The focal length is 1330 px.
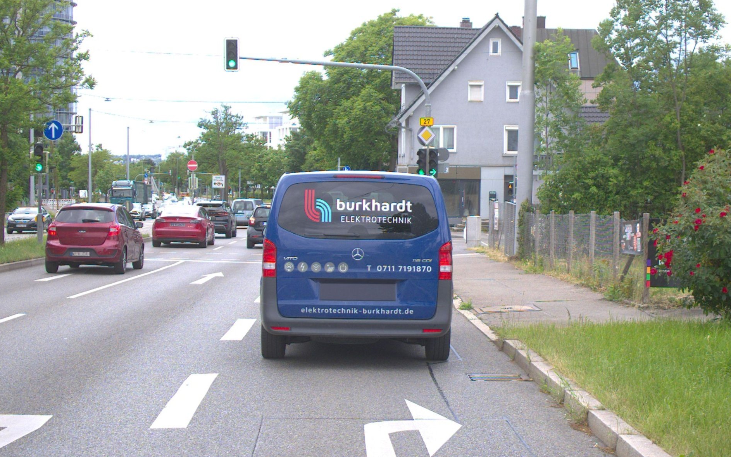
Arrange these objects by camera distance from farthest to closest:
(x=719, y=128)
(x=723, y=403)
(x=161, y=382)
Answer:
1. (x=719, y=128)
2. (x=161, y=382)
3. (x=723, y=403)

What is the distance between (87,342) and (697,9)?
20.5 metres

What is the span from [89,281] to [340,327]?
14.2 m

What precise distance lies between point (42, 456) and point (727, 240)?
284 inches

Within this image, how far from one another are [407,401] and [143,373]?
9.11 feet

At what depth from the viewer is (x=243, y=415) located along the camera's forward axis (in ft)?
31.9

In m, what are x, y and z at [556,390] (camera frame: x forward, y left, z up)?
(10.58, -1.52, -1.28)

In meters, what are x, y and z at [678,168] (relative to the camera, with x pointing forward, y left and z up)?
(32.21, -7.59, 1.44)

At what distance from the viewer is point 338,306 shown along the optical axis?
1196cm

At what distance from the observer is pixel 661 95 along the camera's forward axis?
33120 millimetres

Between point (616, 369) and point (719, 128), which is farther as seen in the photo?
point (719, 128)

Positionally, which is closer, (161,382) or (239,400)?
(239,400)

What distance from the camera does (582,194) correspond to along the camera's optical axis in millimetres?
32258

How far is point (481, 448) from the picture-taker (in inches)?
339

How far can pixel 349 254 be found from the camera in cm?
1197

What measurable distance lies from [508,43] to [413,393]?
2560 inches

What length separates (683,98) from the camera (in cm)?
3219

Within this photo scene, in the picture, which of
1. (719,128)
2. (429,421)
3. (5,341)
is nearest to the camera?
(429,421)

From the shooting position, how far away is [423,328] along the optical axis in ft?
39.3

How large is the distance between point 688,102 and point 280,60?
12668mm

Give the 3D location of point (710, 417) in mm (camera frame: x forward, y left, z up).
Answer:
(8436, -2189, -1189)

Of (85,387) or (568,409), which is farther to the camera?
(85,387)

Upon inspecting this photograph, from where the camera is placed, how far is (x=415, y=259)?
11959 mm
